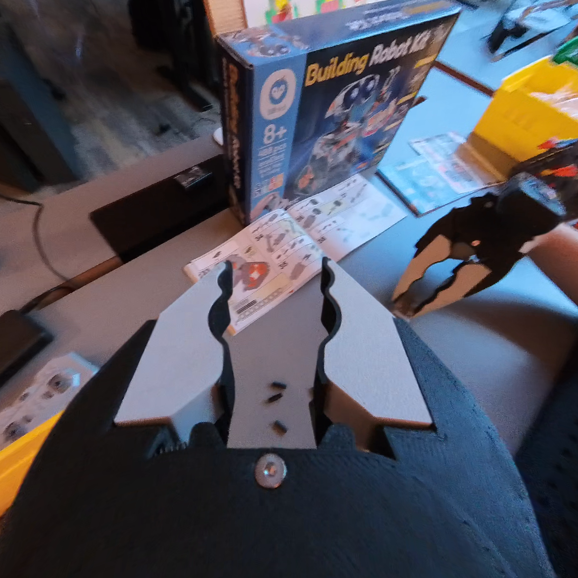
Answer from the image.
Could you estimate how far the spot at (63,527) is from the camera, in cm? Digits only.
4
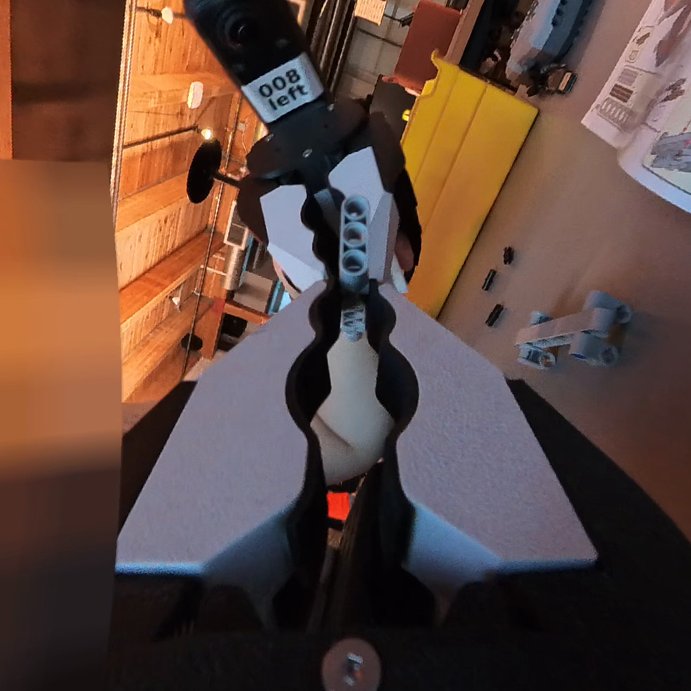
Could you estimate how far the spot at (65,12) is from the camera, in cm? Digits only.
251
